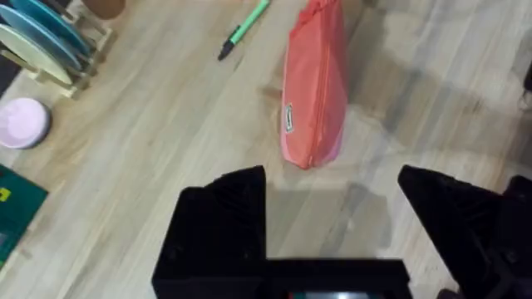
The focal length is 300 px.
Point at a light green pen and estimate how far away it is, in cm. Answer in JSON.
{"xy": [243, 28], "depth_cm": 46.7}
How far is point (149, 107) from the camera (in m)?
0.459
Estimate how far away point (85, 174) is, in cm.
44.3
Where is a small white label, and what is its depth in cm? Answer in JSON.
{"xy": [288, 120], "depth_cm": 39.2}
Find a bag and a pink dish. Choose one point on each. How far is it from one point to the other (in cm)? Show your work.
Bag: pixel (314, 90), depth ≈ 35.4 cm
Pink dish: pixel (25, 116), depth ≈ 46.0 cm
Gap across the image ≈ 42.2 cm
Depth gap = 46.0 − 35.4 = 10.6 cm
Straight-line distance = √(gap across the image² + depth gap²) = √(42.2² + 10.6²) = 43.5 cm
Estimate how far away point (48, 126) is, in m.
0.465
